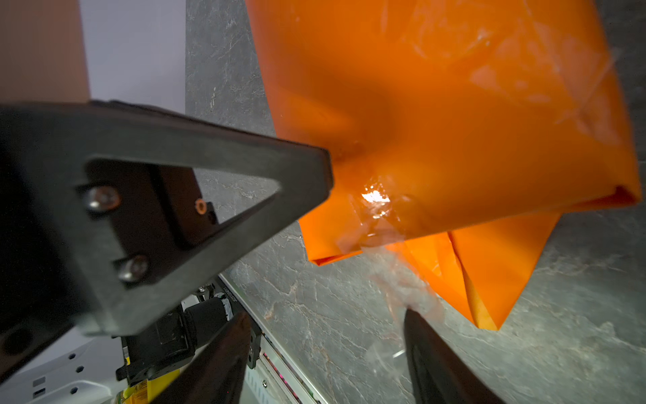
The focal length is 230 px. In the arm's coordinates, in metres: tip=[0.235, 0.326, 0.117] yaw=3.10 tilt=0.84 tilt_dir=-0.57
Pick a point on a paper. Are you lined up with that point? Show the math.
Paper: pixel (436, 122)
Going straight down, the gripper lands at: (416, 260)
Error right in the image ≈ 0.033 m
Error up in the image ≈ 0.076 m
Image right, in the arm's axes = (cos(yaw), sin(yaw)) = (cos(3.10), sin(3.10)) = (-0.999, 0.042)
Image up, in the arm's axes = (-sin(yaw), cos(yaw)) = (-0.042, -0.999)
Move = error right × image right + error up × image up = 0.033 × (-0.999, 0.042) + 0.076 × (-0.042, -0.999) = (-0.036, -0.075) m
Goal = tip + move = (0.235, 0.326) + (-0.036, -0.075) = (0.199, 0.251) m
Length of the move = √((-0.036)² + (-0.075)²) = 0.083 m
Lined up (within 0.02 m)? 0.083 ≥ 0.02, so no
